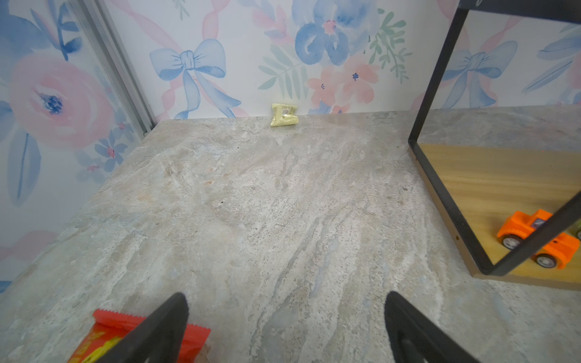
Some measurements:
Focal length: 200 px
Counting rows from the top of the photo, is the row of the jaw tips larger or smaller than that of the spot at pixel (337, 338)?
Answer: smaller
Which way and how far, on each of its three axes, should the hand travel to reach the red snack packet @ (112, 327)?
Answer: left 11.8 centimetres / down 5.6 centimetres / forward 2.4 centimetres
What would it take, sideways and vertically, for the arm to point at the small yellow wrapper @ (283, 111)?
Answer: left 0.0 centimetres / up 3.0 centimetres
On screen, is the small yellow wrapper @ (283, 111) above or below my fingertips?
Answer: above
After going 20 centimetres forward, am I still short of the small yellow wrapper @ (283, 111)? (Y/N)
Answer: Y
